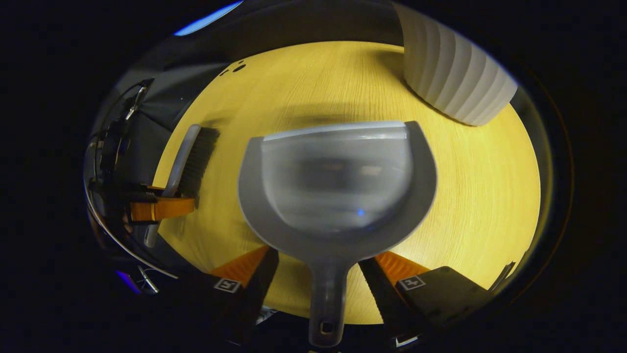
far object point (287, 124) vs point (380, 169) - Point (287, 124)
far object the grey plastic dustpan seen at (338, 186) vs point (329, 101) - Point (329, 101)
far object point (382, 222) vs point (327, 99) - Point (327, 99)
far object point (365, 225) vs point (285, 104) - Point (285, 104)
